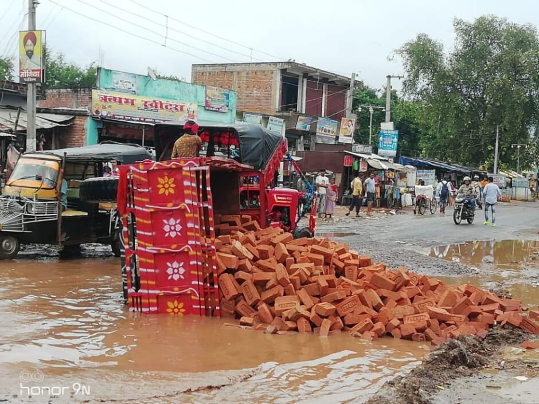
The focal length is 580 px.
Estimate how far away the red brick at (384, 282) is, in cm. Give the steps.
Opposite edges: (370, 277), (394, 288)
Physical size ≈ 34.7 cm
Apparent size = sqrt((394 - 370)^2 + (288 - 277)^2) = 26 px
Depth = focal length * physical size / apparent size = 580 * 34.7 / 26 = 774.1 cm
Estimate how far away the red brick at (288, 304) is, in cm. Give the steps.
Opposite edges: (274, 309), (297, 296)
Physical size ≈ 33.0 cm
Apparent size = sqrt((297 - 274)^2 + (309 - 296)^2) = 26 px
Depth = focal length * physical size / apparent size = 580 * 33.0 / 26 = 736.2 cm
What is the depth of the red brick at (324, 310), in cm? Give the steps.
Opposite edges: (313, 308), (336, 308)
Physical size ≈ 27.4 cm
Apparent size = 336 - 313 = 23 px
Depth = focal length * physical size / apparent size = 580 * 27.4 / 23 = 691.0 cm
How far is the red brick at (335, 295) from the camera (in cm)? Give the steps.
Opposite edges: (320, 300), (346, 293)
Physical size ≈ 34.2 cm
Apparent size = sqrt((346 - 320)^2 + (300 - 293)^2) = 27 px
Depth = focal length * physical size / apparent size = 580 * 34.2 / 27 = 734.7 cm
